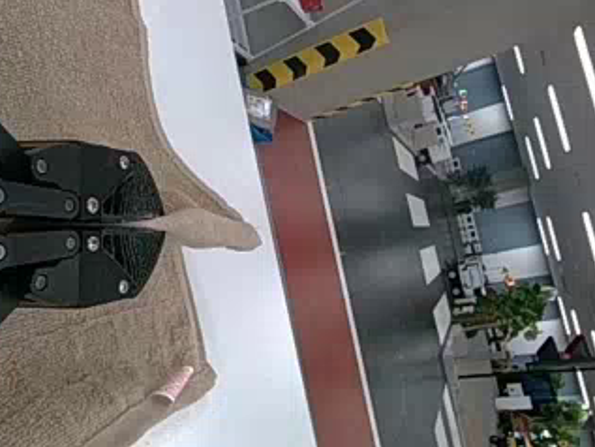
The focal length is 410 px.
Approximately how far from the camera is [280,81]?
222.4 cm

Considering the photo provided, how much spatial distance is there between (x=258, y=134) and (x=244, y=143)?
173.8cm

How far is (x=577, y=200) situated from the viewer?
23.377 feet

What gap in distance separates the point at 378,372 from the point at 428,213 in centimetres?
527.0

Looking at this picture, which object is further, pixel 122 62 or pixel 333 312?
pixel 333 312

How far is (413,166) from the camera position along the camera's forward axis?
7828mm

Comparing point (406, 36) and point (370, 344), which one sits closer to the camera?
point (406, 36)

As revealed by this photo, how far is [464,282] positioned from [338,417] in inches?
262.15

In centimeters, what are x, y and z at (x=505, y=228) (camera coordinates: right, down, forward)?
(642.1, 14.3, 1246.1)

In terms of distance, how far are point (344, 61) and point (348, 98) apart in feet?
1.775

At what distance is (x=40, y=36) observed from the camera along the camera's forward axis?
0.799 ft

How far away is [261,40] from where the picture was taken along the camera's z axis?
2204 millimetres

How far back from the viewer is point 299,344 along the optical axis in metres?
2.350

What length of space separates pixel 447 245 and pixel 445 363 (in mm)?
4212

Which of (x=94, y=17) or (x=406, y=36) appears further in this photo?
(x=406, y=36)

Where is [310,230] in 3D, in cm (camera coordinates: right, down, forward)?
(9.0, 4.5, 280.8)

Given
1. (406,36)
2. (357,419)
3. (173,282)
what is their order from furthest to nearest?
(357,419)
(406,36)
(173,282)

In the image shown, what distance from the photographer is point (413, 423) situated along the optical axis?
3.869m

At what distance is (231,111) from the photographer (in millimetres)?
442

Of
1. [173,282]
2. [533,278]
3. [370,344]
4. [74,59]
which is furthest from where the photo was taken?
[533,278]

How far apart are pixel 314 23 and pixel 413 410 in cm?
361.3

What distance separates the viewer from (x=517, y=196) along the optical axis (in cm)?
1223.1

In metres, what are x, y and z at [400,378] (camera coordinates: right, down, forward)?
(0.985, 1.478, 3.875)
